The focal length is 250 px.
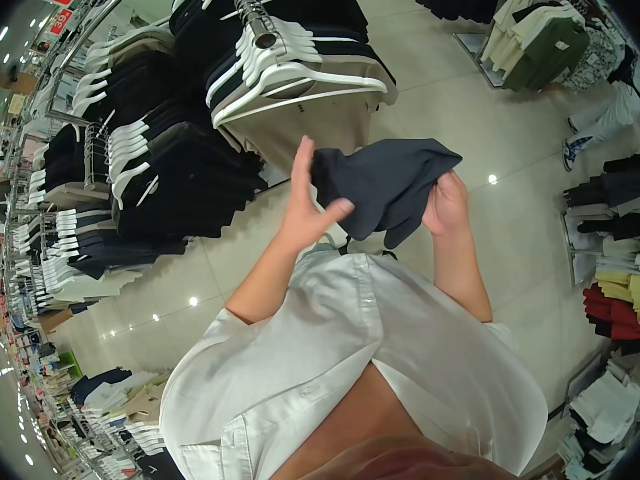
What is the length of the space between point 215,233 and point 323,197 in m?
0.907

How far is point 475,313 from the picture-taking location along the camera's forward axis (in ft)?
1.087

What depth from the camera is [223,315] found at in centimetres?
35.6

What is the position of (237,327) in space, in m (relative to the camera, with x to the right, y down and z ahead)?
(-0.122, 0.130, 0.334)

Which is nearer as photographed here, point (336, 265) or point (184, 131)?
point (336, 265)

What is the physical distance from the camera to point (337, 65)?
1.536 ft

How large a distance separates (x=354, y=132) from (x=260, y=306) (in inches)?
27.95

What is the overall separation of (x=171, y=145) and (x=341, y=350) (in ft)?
2.207

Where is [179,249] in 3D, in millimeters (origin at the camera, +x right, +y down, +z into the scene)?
(-781, 49, 1216)

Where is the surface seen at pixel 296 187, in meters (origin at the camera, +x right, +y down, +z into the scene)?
(-0.033, -0.074, 0.346)

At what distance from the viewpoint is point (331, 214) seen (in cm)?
33.2

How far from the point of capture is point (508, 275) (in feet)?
3.476

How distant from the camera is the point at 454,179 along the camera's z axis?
0.987ft

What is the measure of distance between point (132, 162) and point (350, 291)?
0.686m

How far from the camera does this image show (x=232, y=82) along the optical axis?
18.95 inches

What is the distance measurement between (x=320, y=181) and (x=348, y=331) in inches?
10.45

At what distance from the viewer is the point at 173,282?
6.212 ft

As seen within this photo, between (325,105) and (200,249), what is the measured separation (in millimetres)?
1424

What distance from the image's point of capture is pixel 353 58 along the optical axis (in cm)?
45.6
